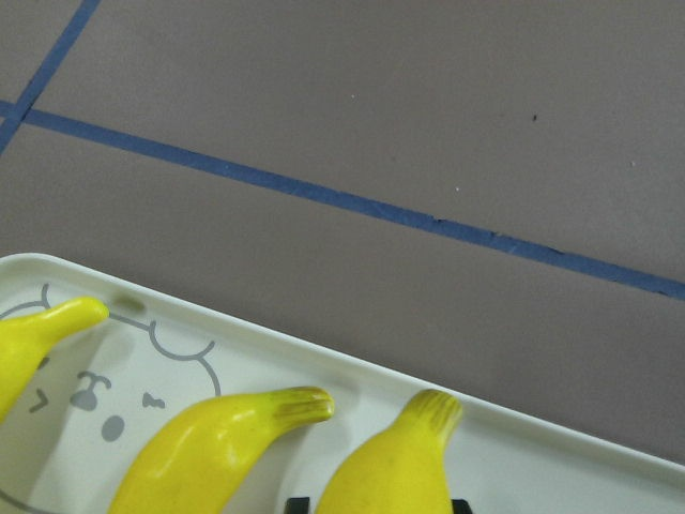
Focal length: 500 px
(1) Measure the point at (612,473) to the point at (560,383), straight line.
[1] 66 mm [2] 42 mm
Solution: [2]
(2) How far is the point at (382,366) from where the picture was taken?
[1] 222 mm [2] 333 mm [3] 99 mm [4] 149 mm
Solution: [1]
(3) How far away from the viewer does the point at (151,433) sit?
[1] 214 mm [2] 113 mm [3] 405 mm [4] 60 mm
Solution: [1]
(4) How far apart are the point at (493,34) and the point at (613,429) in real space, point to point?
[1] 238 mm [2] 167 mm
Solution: [1]
